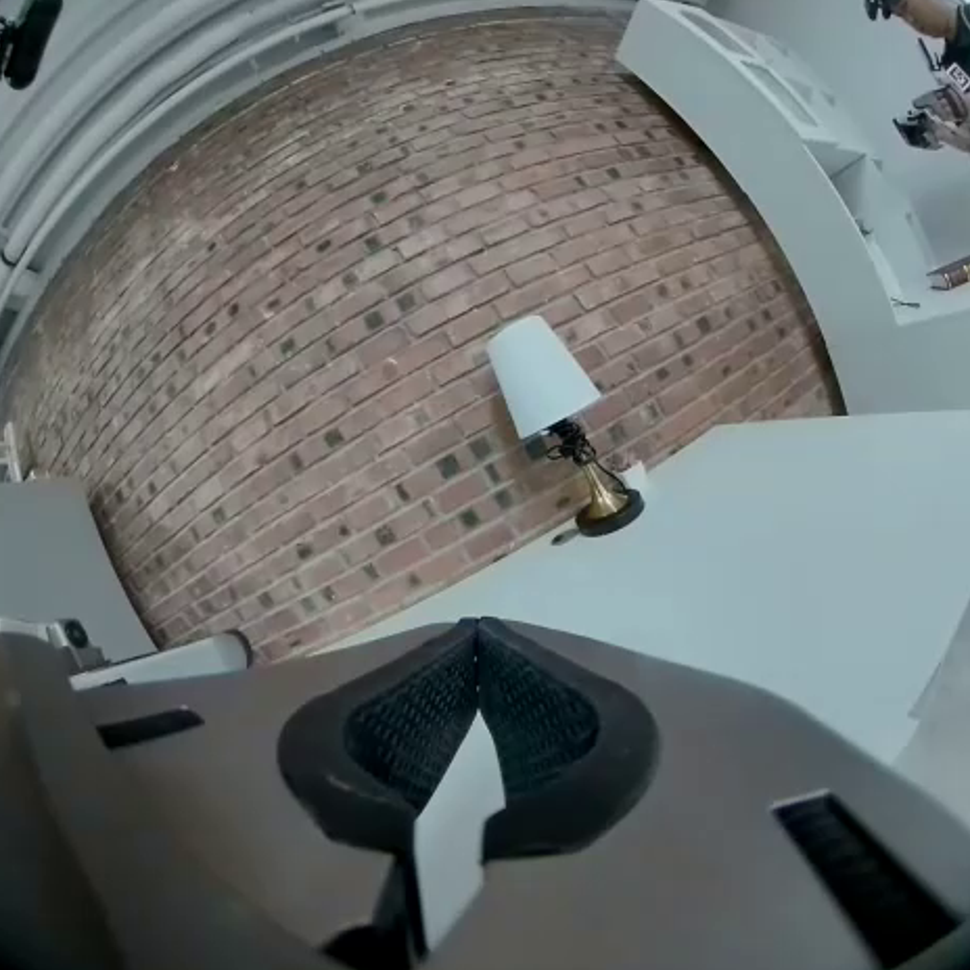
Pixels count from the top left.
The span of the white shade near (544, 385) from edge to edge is 0.13 m.
